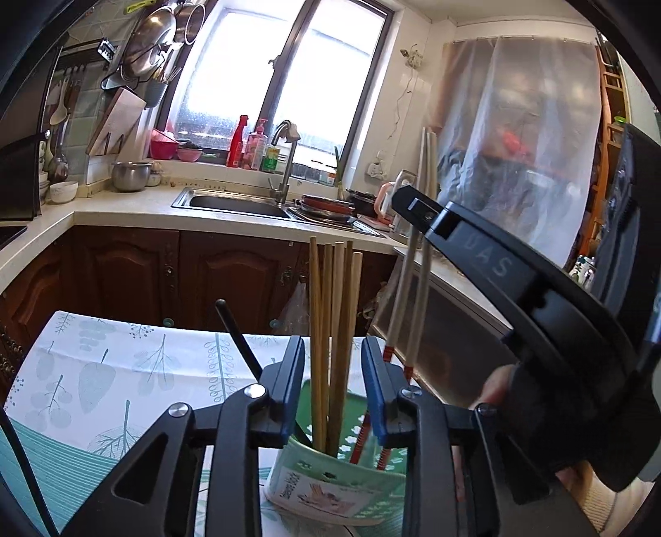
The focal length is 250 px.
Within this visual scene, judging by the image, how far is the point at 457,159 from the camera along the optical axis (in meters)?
1.086

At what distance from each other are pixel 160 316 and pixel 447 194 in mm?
1286

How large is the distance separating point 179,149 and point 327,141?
1.154 meters

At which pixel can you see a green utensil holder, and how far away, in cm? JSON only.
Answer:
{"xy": [331, 483], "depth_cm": 12.6}

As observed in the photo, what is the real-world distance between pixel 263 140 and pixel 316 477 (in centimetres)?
136.4

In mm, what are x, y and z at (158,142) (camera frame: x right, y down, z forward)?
(-761, -614, 820)

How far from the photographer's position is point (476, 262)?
3.16 inches

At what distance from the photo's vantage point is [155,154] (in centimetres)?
84.5

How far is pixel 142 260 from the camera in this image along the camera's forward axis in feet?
1.832

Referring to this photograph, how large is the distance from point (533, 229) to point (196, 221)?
1.131m

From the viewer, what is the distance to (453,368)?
68.2 cm

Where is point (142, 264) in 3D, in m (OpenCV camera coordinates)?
(-0.515, -0.041, 0.563)

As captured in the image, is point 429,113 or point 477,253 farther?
point 429,113

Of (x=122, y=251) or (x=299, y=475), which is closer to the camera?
(x=299, y=475)

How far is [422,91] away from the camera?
4.651 feet

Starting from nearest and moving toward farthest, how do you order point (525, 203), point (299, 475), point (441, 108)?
point (299, 475)
point (525, 203)
point (441, 108)

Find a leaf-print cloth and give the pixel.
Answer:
(103, 372)

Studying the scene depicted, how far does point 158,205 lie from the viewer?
60.9cm

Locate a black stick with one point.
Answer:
(238,343)

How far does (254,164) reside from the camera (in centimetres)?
116.7

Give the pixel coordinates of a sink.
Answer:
[236, 205]
